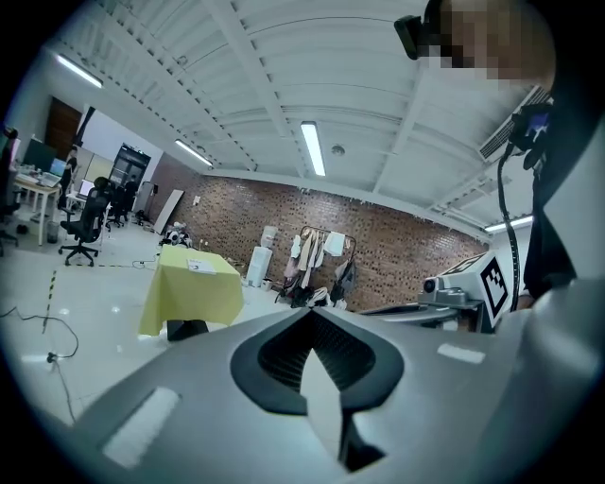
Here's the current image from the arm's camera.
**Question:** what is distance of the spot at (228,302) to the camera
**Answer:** About 1.08m

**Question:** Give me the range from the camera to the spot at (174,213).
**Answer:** About 4.21m

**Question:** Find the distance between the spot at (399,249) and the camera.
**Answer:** About 2.69m

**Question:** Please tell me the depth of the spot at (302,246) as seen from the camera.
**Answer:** About 2.73m

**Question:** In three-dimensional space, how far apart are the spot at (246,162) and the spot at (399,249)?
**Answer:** About 4.27m

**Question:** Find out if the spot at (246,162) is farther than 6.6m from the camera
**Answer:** No

